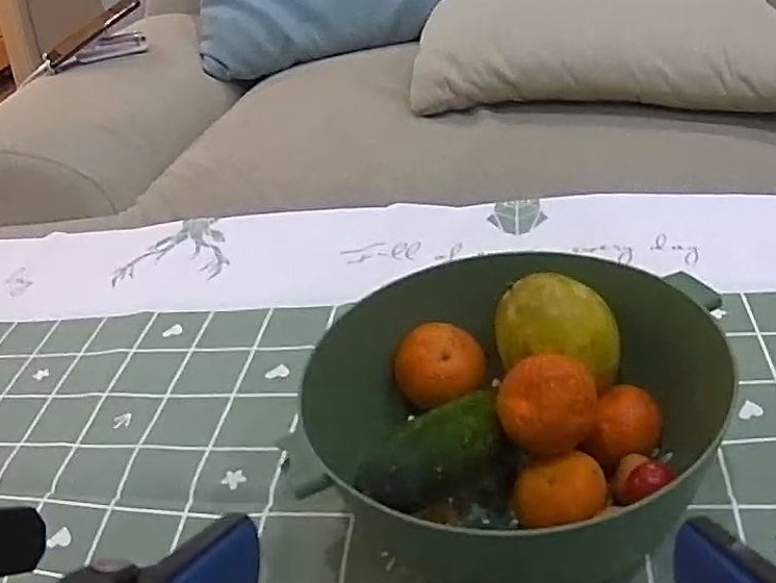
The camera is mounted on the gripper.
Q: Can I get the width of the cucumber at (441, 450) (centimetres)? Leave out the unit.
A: 3.5
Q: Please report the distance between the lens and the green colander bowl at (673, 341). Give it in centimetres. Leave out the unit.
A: 38.5
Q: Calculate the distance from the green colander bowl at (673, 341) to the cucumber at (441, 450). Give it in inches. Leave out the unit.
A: 5.5
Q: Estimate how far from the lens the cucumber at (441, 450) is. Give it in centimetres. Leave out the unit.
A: 31.7
